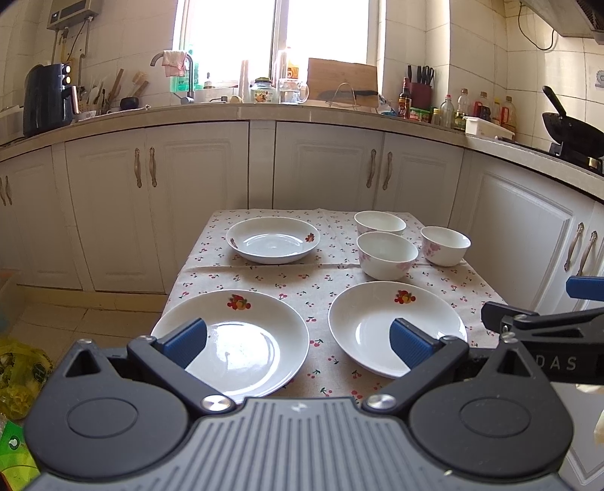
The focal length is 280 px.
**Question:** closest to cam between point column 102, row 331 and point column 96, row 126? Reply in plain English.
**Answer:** Between point column 102, row 331 and point column 96, row 126, the one more in the foreground is point column 96, row 126.

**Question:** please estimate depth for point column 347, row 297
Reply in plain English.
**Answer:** The depth of point column 347, row 297 is 37.3 cm.

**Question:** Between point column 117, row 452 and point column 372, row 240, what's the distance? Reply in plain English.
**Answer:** The 3D distance between point column 117, row 452 and point column 372, row 240 comes to 50.1 cm.

